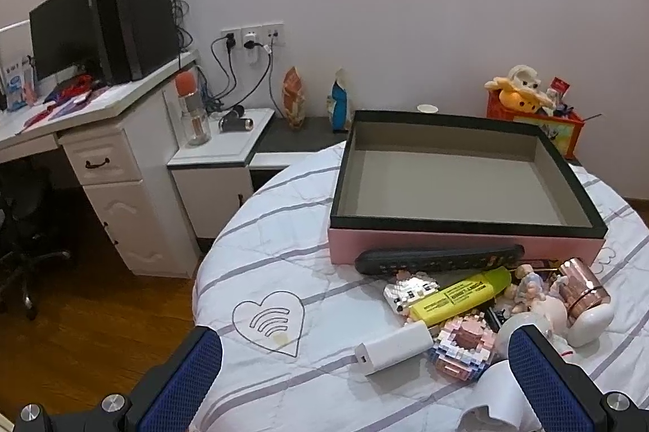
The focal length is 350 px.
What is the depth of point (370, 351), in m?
0.229
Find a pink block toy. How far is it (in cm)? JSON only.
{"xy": [463, 347], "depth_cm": 25.4}
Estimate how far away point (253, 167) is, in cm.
105.8
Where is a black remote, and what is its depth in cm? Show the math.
Location: (438, 258)
Opposite edges: (354, 264), (523, 256)
Size in pixels = sqrt((523 - 354)^2 + (264 - 256)^2) = 169 px
Actual size: about 15.3 cm
Depth = focal length * actual size / size in pixels = 350 * 15.3 / 169 = 31.7 cm
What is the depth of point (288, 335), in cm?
27.4
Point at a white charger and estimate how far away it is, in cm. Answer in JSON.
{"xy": [393, 349], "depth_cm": 23.2}
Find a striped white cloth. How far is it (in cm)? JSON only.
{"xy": [314, 421], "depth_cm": 22.1}
